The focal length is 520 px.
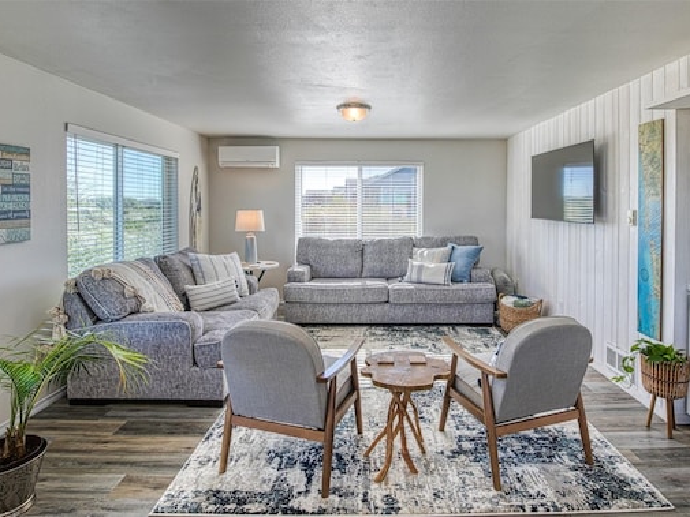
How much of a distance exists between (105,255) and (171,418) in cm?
173

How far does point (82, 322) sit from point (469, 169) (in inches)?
197

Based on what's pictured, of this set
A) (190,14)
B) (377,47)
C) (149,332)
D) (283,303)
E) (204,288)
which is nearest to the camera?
(190,14)

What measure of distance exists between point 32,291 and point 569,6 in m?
3.46

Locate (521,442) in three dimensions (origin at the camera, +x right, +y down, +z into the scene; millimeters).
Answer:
(982, 1026, 2856)

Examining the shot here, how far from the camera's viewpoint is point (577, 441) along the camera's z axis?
2.86 meters

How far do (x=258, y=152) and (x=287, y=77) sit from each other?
318cm

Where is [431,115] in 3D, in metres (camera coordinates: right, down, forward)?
(0.83, -1.38, 4.98)

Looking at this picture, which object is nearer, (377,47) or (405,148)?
(377,47)

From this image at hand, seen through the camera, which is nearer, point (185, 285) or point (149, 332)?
point (149, 332)

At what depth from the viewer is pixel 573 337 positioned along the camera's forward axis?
2405mm

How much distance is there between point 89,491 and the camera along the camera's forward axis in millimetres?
2481

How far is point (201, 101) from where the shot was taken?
4.42 meters

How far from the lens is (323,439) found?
94.6 inches

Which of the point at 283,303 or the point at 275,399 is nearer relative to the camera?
the point at 275,399

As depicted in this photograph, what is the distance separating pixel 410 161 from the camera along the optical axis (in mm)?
6825

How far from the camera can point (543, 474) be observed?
2515mm

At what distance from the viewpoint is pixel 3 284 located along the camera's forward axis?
3152 millimetres

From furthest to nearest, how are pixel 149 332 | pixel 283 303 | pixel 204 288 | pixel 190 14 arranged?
pixel 283 303, pixel 204 288, pixel 149 332, pixel 190 14

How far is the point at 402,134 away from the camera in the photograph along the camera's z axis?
248 inches

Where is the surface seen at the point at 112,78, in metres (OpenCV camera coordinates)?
(-1.59, -1.24, 3.64)

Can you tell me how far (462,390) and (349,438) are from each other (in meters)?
0.71

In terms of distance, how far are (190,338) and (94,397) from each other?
783 millimetres
